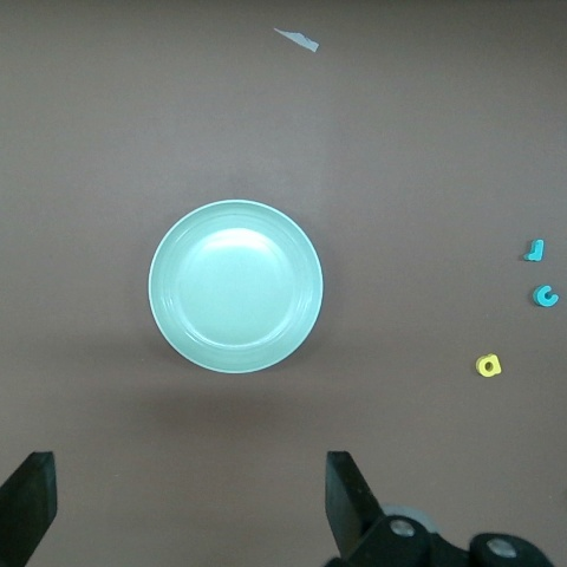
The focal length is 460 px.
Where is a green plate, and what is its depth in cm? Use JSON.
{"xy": [236, 272], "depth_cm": 53.9}
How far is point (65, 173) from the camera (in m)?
0.538
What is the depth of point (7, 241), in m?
0.546
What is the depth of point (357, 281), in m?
0.543
